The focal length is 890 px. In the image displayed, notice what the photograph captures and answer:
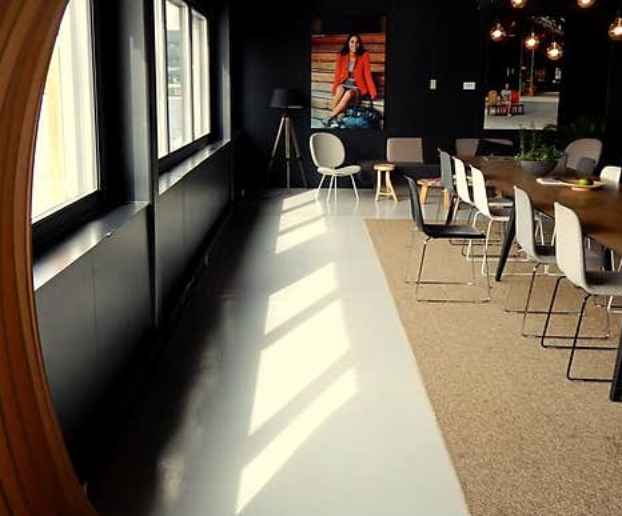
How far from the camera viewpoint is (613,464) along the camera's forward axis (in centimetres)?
399

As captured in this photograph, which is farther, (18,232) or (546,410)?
(546,410)

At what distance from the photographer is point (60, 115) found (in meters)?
4.80

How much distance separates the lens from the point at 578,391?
4995mm

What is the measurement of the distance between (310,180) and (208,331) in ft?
28.9

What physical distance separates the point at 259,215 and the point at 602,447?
7.98m

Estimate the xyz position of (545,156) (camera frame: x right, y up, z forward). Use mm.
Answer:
(2176, 939, 8423)

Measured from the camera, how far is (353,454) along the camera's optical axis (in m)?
4.09

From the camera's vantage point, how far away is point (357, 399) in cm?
481

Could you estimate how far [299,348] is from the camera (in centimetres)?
573

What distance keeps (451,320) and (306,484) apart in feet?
9.61

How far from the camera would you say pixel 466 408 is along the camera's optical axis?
467 cm

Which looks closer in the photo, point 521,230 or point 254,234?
point 521,230

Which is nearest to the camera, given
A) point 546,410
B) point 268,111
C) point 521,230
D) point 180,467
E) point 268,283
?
point 180,467

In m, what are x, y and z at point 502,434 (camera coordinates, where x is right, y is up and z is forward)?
(0.93, -0.86, 4.34)

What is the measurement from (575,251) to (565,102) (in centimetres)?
1166

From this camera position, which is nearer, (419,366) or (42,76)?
(42,76)

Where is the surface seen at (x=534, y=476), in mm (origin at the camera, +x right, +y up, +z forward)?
(968, -951, 3863)

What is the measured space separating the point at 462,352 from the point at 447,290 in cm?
180

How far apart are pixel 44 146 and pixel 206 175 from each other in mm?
4884

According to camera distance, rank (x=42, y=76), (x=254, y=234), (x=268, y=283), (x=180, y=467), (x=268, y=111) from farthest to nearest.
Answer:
(x=268, y=111) > (x=254, y=234) > (x=268, y=283) > (x=180, y=467) > (x=42, y=76)

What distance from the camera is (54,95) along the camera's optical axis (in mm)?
4706

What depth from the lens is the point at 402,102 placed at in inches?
571
